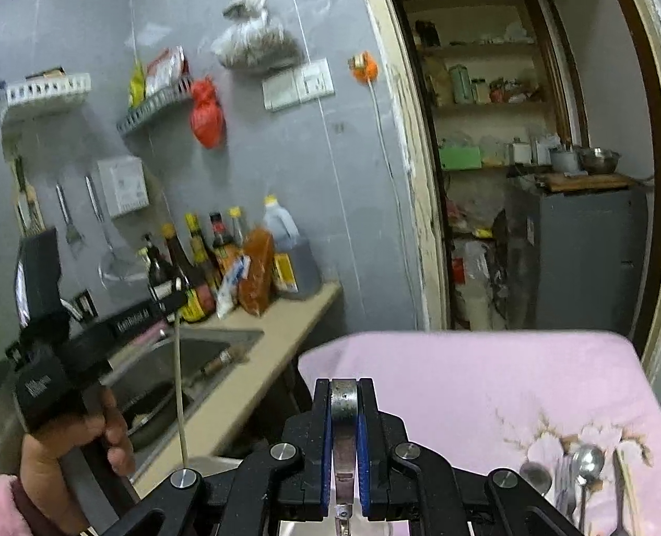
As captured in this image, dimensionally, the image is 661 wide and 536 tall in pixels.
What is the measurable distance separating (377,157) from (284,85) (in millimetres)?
282

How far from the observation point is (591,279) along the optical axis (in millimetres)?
882

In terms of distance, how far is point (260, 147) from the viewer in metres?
0.759

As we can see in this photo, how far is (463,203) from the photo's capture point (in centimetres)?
186.3

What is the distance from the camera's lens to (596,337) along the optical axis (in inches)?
14.79

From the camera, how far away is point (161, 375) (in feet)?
2.318

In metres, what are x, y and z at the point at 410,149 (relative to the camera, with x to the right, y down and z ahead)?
(0.171, -0.264, 0.658)

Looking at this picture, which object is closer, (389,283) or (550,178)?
(389,283)

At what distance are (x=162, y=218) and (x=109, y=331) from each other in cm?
88.8

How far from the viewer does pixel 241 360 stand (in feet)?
1.891

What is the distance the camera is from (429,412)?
36.6 cm

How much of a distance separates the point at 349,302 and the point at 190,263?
0.430 meters

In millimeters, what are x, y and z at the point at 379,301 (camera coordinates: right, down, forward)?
(125, 84, 812)

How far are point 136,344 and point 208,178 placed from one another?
50.4 centimetres

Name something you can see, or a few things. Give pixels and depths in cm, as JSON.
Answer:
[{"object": "utensils", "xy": [567, 484], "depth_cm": 20.7}, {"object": "bench", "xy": [467, 373], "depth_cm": 40.5}, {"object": "doorway", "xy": [519, 164], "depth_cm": 154.2}]

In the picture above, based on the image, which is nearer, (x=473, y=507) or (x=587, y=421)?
(x=473, y=507)

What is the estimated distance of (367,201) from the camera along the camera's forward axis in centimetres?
72.5

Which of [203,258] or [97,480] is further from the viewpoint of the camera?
[203,258]
